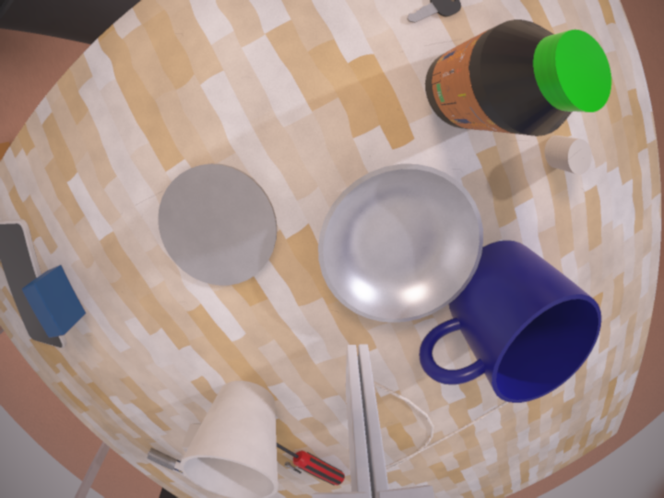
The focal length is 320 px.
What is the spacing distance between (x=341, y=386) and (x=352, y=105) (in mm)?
229

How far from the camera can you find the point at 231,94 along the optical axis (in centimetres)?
17.6

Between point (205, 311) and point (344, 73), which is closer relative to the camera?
point (344, 73)

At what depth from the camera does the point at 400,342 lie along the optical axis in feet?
0.817

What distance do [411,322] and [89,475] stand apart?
1.639 meters

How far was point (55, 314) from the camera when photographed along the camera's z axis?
0.199 metres

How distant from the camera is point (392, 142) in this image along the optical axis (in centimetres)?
19.0

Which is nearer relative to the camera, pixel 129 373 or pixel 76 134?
pixel 76 134

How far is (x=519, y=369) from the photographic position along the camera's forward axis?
19.6cm

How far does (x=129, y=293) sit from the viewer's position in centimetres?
23.0

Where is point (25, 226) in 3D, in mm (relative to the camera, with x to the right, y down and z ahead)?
(-287, -21, 198)

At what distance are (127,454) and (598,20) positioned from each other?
747mm

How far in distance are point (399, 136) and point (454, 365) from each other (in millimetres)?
204

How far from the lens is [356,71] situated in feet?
0.567

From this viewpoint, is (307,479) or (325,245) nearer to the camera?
(325,245)

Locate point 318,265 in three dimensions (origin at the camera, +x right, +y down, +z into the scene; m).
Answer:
(-0.009, 0.011, 0.221)

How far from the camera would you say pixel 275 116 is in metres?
0.183
